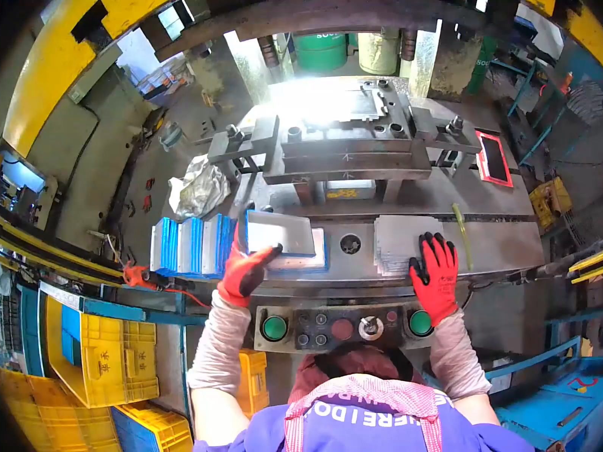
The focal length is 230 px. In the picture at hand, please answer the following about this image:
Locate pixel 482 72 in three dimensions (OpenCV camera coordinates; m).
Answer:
(2.224, -1.999, 1.742)

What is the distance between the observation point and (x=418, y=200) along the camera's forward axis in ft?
1.67

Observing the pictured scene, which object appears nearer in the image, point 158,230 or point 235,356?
point 235,356

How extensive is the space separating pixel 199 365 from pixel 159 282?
383mm

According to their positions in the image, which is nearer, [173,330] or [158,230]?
[158,230]

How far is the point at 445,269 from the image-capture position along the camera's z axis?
36.1 cm

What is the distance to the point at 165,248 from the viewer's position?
48.7 centimetres

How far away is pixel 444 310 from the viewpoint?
0.35 m

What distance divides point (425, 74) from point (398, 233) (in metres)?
0.60

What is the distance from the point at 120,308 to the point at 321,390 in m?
0.59

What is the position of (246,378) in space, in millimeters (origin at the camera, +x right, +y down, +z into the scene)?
(-264, 694, 871)

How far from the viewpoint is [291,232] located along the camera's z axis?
42.8 centimetres

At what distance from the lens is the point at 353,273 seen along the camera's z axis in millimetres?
471

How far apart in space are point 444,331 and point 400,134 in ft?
1.18

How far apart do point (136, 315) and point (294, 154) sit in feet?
1.94

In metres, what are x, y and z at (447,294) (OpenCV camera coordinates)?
(0.269, 0.124, 0.352)

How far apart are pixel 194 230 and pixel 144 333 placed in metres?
0.51

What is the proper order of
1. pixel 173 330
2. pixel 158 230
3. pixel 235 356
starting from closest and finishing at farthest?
pixel 235 356 → pixel 158 230 → pixel 173 330

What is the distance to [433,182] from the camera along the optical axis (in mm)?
519

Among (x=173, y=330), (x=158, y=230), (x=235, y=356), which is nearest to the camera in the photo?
(x=235, y=356)

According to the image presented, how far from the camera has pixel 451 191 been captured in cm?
49.9

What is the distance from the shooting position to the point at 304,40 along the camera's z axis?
1772 millimetres
